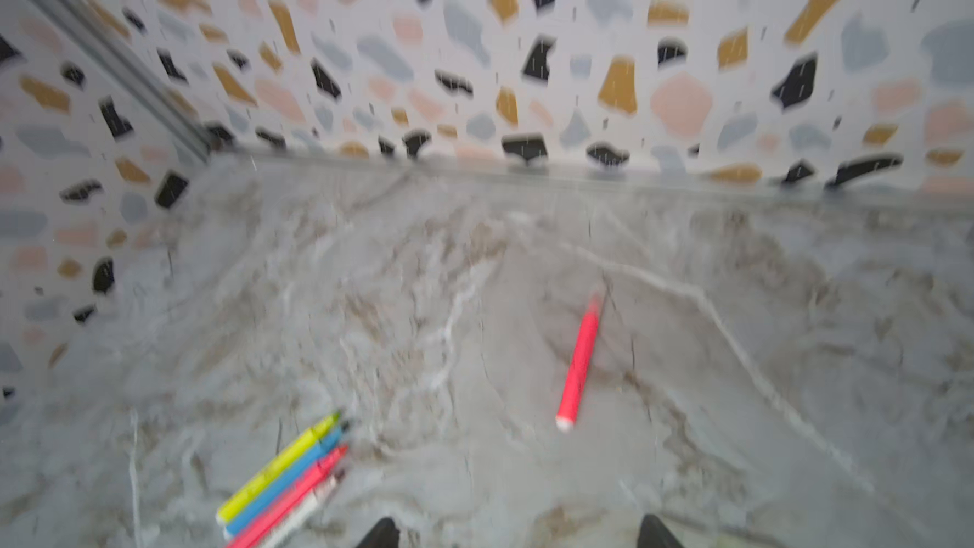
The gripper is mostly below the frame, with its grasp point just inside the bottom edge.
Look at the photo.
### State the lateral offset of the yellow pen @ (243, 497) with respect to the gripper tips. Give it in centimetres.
Left 23.0 centimetres

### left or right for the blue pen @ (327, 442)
Left

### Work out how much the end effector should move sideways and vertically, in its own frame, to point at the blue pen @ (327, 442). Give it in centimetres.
Left 16.6 centimetres and down 14.6 centimetres

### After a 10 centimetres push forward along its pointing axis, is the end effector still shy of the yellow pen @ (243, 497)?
Yes

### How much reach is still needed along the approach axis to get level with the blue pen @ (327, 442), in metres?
Roughly 0.188 metres

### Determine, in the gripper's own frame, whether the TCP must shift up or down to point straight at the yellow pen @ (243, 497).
Down

